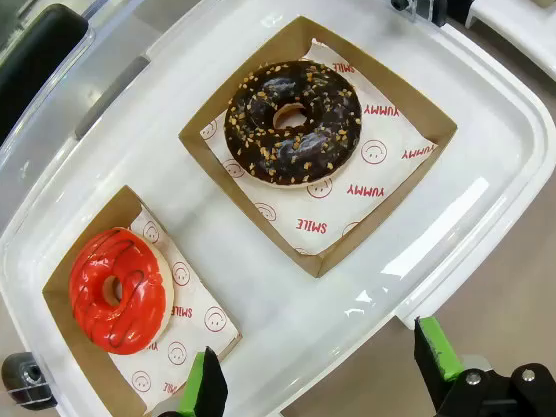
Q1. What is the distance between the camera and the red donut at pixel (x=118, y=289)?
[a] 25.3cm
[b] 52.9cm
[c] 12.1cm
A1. [a] 25.3cm

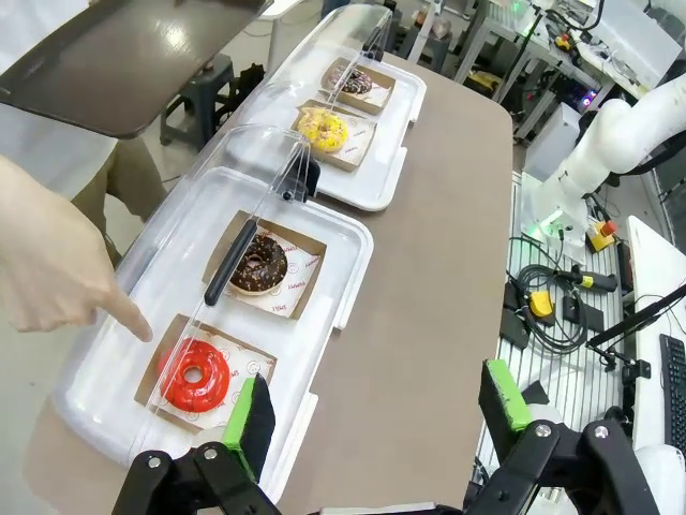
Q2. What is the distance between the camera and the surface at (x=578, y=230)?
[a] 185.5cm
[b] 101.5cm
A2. [b] 101.5cm

